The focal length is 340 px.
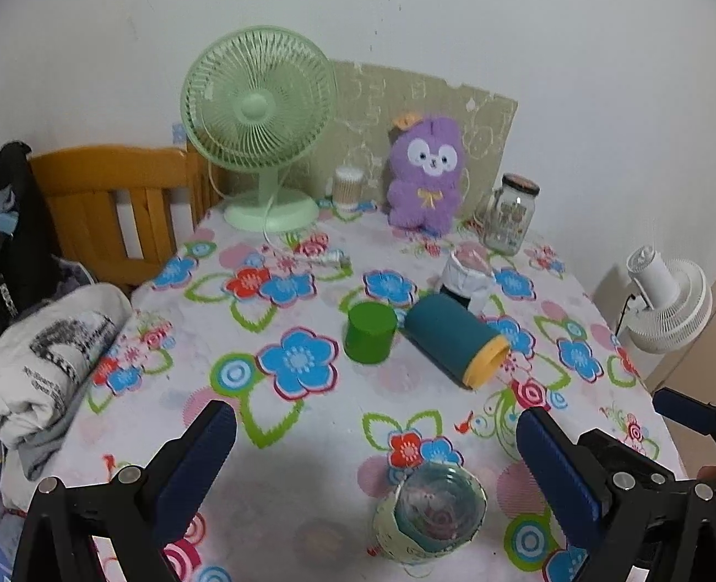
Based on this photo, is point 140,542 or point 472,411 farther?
point 472,411

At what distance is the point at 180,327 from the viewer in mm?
349

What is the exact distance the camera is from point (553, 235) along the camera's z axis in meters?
0.725

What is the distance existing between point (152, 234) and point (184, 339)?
1.599 feet

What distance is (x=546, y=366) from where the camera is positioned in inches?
14.58

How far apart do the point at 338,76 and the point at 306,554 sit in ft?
2.234

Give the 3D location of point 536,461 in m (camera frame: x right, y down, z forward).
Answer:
(0.056, 0.053, 0.086)

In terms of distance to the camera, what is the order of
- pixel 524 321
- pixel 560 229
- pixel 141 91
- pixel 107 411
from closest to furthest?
pixel 107 411, pixel 524 321, pixel 141 91, pixel 560 229

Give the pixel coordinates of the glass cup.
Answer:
[434,515]

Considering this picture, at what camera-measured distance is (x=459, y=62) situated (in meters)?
0.510

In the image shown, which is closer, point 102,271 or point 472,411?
point 472,411

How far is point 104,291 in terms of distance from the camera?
0.548 m

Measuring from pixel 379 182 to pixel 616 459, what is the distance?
64.0 centimetres

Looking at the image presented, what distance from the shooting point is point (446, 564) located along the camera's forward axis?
188 millimetres

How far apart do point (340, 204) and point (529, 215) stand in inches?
14.13

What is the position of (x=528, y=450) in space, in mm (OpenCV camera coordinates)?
(56, 52, 92)

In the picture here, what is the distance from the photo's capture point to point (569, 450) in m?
0.073

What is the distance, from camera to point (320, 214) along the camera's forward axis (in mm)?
619
